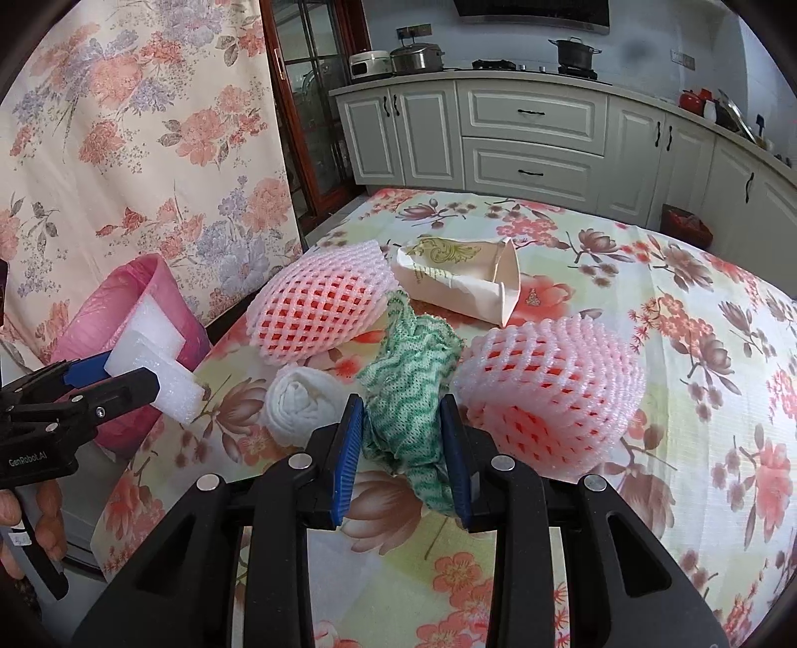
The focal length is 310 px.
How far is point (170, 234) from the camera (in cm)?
40.3
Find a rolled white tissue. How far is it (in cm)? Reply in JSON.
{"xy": [299, 404], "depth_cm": 16.2}
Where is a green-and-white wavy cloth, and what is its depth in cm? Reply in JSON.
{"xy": [409, 379], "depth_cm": 12.0}
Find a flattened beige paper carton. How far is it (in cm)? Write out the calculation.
Position in the image: (464, 279)
Opposite edges: (451, 311), (453, 240)
Apparent size = sqrt((453 - 451)^2 + (311 - 240)^2) = 71 px
True size ≈ 5.6 cm
Distance from the camera = focal length * true size / apparent size = 310 * 5.6 / 71 = 24.5 cm
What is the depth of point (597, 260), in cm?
25.7
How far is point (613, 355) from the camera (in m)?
0.115
